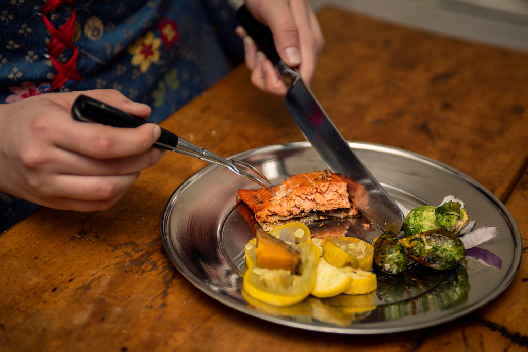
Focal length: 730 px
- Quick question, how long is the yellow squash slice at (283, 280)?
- 2.2 inches
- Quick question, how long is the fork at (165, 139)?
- 6.5 inches
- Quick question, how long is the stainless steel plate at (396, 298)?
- 11.7 inches
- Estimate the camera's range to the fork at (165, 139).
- 22.7 inches
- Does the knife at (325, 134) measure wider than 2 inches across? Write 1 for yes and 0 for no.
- 0
